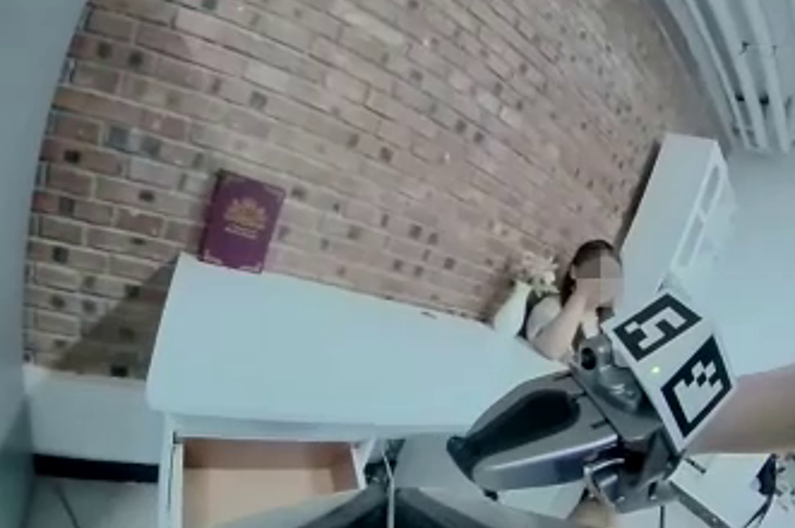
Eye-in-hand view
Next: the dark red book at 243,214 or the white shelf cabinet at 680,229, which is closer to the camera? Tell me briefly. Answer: Closer: the dark red book
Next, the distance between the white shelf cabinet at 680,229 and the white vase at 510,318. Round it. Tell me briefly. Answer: I get 93 centimetres.
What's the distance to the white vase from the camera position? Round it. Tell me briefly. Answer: It's 127 centimetres away.
